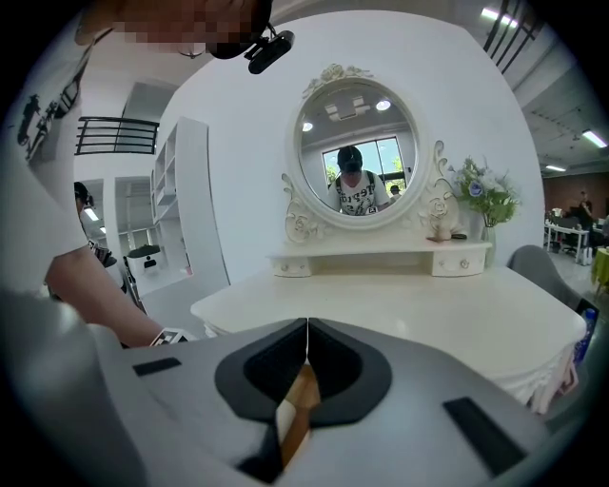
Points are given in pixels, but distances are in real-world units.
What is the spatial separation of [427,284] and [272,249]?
649 millimetres

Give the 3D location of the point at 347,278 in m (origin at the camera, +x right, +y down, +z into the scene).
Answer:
(0.133, 0.101, 0.445)

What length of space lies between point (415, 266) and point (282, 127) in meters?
0.783

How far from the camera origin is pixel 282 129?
54.7cm

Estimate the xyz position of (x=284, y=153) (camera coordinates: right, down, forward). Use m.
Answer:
(-0.092, -0.404, 0.557)

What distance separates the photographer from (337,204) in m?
0.533

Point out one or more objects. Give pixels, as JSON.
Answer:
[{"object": "oval mirror", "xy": [353, 149]}]

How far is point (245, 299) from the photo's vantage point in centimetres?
42.4

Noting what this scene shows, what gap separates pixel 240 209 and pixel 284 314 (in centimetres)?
67.6

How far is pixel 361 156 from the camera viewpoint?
472 mm

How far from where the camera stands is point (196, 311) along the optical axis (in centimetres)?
36.5

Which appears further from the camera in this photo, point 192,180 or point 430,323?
point 192,180

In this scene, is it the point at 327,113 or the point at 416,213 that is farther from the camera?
the point at 327,113

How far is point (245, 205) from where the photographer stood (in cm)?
74.8

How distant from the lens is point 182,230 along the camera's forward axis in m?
0.737

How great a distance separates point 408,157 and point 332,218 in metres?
0.357

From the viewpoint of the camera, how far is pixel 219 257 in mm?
962
